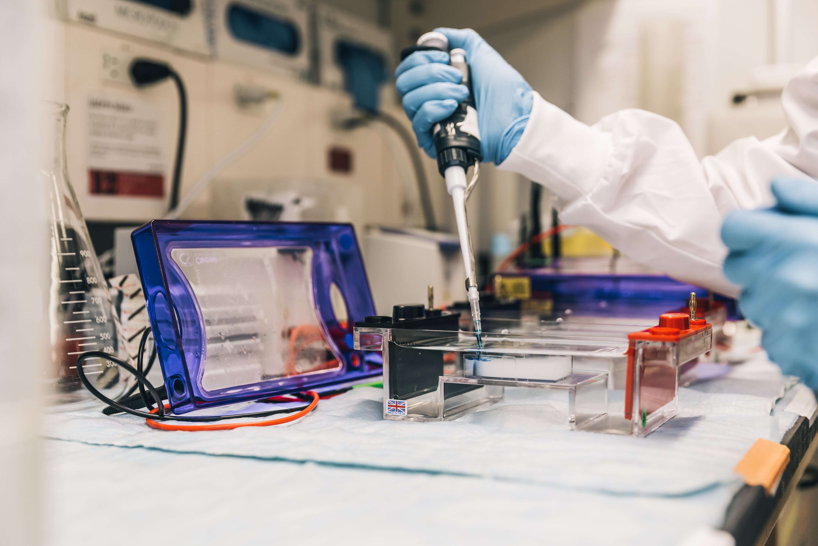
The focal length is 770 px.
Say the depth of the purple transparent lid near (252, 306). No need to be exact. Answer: 641 mm
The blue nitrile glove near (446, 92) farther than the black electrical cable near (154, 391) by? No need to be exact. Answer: 114 mm
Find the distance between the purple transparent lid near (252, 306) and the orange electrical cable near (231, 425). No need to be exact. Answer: 120 mm
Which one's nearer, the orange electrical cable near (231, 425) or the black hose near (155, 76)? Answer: the orange electrical cable
